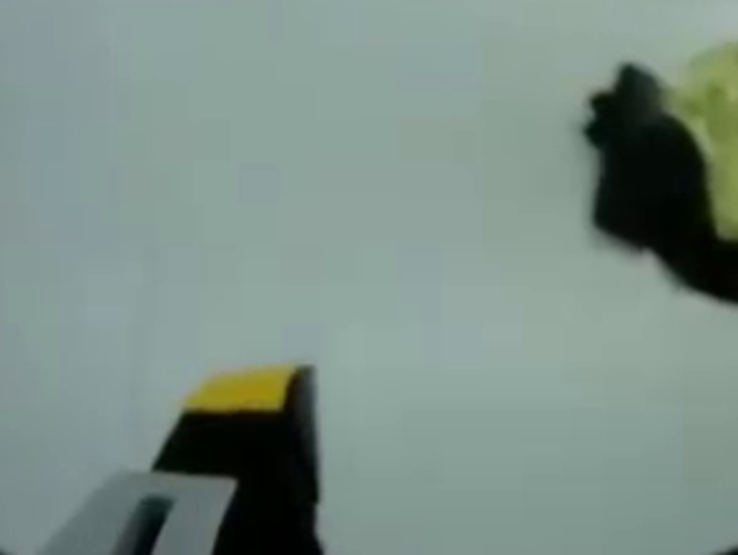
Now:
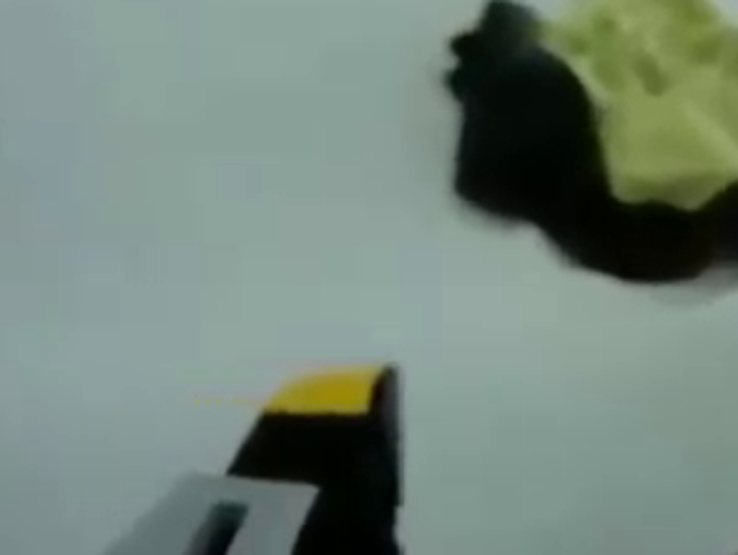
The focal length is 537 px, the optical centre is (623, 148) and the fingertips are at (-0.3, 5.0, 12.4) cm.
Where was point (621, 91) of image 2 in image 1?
[726, 148]
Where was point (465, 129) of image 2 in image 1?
[603, 174]
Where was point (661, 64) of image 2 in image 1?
out of view
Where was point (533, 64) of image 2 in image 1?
[659, 126]
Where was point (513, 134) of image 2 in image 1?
[651, 188]
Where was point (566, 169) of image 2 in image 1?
[688, 215]
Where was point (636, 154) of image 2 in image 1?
out of view
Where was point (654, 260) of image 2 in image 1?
out of view
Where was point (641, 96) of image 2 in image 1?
out of view
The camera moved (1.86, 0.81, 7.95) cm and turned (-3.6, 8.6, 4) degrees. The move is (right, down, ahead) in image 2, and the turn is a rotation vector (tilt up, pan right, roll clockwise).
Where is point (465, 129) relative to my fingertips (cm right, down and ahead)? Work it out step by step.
In image 1: (603, 174)
Lens distortion: too large to triangulate
Estimated depth: about 29.4 cm
Right of the camera: about -8.9 cm
Down from the camera: about -1.1 cm
From the fingertips = (right, down, depth) - fingertips = (-8.9, -1.1, 29.4) - (-0.3, 5.0, 12.4) = (-8.6, -6.1, 17.0) cm
Is that point where the fingertips would close? no
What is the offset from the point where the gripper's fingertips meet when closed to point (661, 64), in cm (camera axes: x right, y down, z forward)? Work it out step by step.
In image 1: out of view, so can't triangulate
Estimated depth: about 36.3 cm
Right of the camera = (x - centre x) * depth / focal length = (661 - 623) * 36.3 / 537 = 2.6 cm
Down from the camera = (y - centre y) * depth / focal length = (64 - 148) * 36.3 / 537 = -5.7 cm
From the fingertips = (right, down, depth) - fingertips = (2.6, -5.7, 36.3) - (-0.3, 5.0, 12.4) = (2.9, -10.7, 23.9) cm
Is that point where the fingertips would close? no
